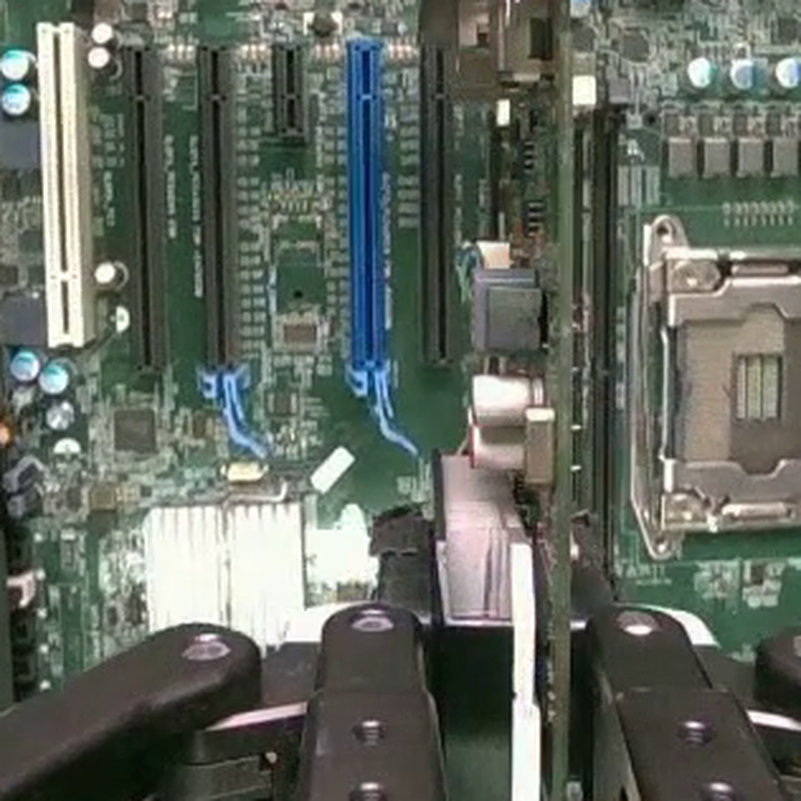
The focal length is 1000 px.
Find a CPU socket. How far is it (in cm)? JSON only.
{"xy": [754, 386], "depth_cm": 29.6}
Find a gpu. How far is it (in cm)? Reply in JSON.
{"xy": [510, 323], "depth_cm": 13.1}
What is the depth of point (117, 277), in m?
0.276
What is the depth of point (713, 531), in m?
0.300
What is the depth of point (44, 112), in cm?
26.2
